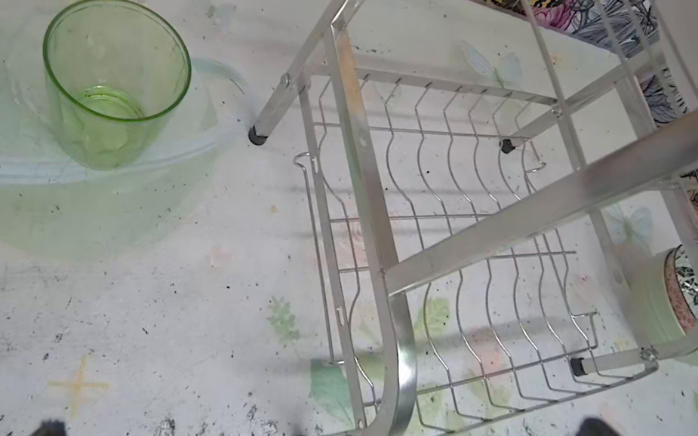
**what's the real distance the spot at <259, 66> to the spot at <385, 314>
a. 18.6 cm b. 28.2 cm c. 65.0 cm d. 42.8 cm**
b

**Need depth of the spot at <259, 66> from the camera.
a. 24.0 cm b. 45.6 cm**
b

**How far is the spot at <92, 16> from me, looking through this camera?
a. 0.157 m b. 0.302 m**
b

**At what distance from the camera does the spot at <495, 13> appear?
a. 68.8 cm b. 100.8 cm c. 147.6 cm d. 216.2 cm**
a

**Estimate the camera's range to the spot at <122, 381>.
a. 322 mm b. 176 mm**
a

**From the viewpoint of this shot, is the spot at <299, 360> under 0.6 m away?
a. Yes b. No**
a

